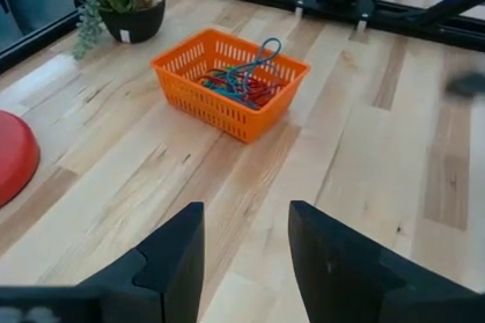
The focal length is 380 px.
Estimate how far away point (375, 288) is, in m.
0.062
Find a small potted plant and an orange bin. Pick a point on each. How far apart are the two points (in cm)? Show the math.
Small potted plant: at (125, 2), depth ≈ 51.5 cm
Orange bin: at (212, 50), depth ≈ 49.6 cm
Offset across the image ≈ 14.0 cm
Depth offset = 51.5 - 49.6 = 1.9 cm
Total distance = √(offset across the image² + depth offset²) = √(14.0² + 1.9²) = 14.1 cm
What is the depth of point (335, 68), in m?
0.528
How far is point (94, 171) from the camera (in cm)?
38.5
